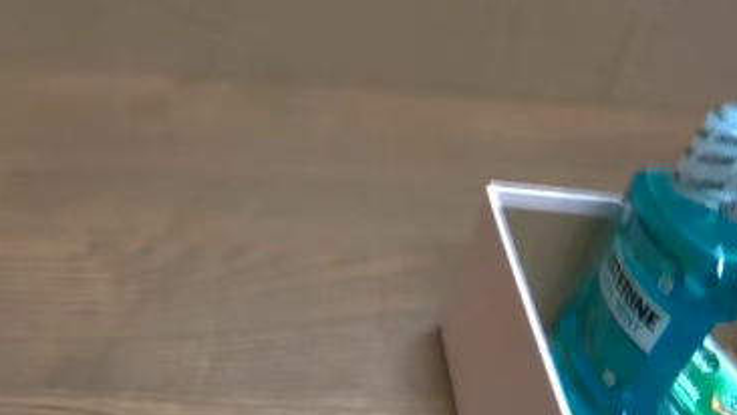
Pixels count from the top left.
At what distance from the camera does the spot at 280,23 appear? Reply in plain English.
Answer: Relative to the camera, the spot at 280,23 sits at a depth of 58.6 cm.
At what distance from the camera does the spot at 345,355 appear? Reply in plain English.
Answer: Relative to the camera, the spot at 345,355 sits at a depth of 36.6 cm.
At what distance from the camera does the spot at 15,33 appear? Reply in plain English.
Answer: Relative to the camera, the spot at 15,33 sits at a depth of 54.8 cm.
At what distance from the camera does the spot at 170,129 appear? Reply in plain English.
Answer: Relative to the camera, the spot at 170,129 sits at a depth of 52.7 cm.
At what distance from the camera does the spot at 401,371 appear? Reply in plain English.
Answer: Relative to the camera, the spot at 401,371 sits at a depth of 36.4 cm.
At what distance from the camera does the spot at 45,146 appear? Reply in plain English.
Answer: Relative to the camera, the spot at 45,146 sits at a depth of 48.0 cm.
